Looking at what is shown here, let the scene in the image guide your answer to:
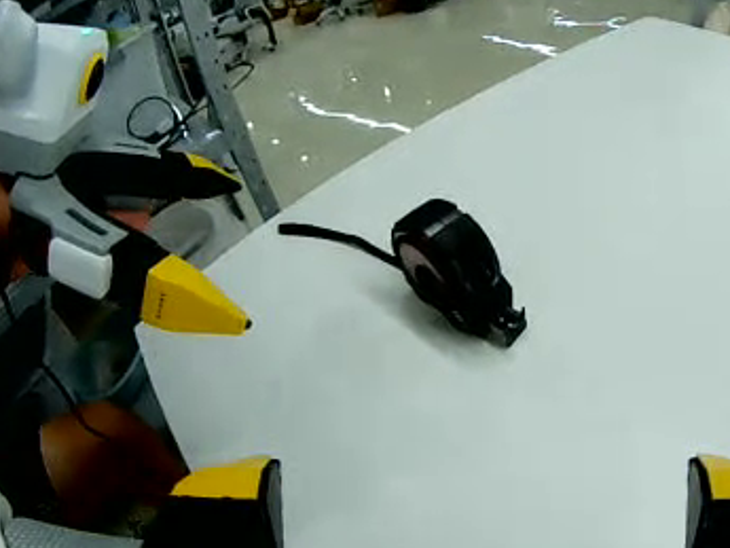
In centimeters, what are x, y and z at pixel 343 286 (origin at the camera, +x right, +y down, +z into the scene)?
(-1.9, 1.1, 40.2)

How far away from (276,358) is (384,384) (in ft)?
0.330

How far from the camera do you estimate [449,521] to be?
0.237 m

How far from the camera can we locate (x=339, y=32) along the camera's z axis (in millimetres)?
4228

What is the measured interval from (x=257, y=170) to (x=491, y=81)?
2.119m

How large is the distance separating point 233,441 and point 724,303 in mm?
397

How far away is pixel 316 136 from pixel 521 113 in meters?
2.201

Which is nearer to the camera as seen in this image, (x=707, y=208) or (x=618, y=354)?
(x=618, y=354)

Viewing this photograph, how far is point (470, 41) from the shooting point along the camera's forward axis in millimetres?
3187

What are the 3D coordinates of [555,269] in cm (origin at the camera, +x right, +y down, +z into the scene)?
(15.4, -0.3, 34.2)

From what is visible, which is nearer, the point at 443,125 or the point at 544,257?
the point at 544,257

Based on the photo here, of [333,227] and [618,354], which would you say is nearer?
[618,354]

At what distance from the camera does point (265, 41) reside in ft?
15.187

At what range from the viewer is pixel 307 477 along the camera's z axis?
28.5cm

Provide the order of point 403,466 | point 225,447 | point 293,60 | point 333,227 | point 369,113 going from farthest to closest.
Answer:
1. point 293,60
2. point 369,113
3. point 333,227
4. point 225,447
5. point 403,466

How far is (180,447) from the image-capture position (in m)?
0.331

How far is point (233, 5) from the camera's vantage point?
14.770ft

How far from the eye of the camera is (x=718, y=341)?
0.806ft

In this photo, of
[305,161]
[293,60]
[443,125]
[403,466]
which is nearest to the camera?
[403,466]

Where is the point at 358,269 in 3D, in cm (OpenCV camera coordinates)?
(-0.6, -0.4, 41.2)

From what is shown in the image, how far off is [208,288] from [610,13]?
4374 mm

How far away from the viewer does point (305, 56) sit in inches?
154.39

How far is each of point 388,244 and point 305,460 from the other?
0.705 ft
